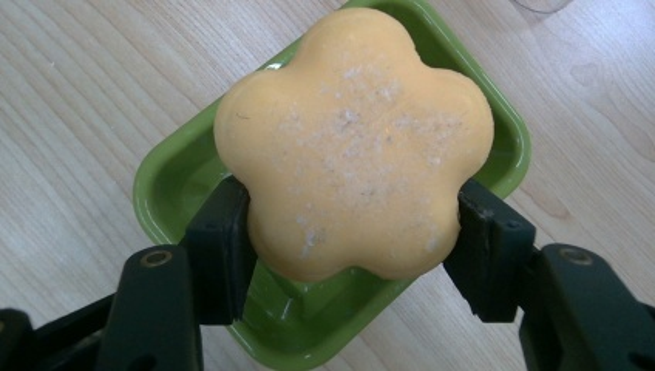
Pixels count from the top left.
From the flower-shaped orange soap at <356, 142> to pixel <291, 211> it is 2 cm.
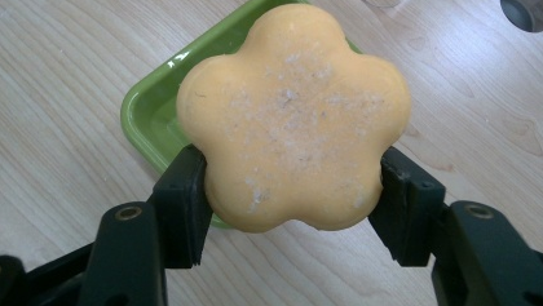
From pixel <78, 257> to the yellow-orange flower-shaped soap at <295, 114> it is 6 cm.
